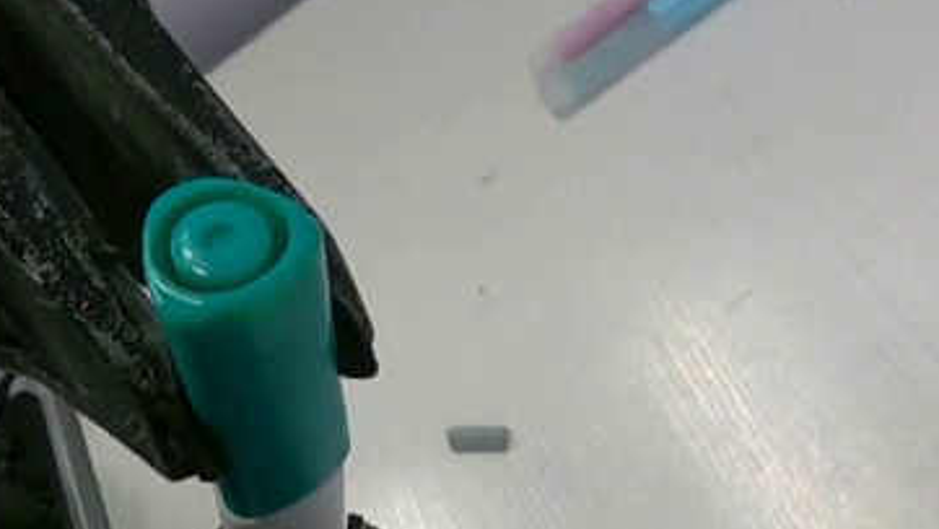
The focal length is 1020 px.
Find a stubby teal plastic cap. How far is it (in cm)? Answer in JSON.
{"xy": [232, 250], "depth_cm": 7.3}
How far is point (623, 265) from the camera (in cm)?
53.9
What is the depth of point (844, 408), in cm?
46.5
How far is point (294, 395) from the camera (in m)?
0.08
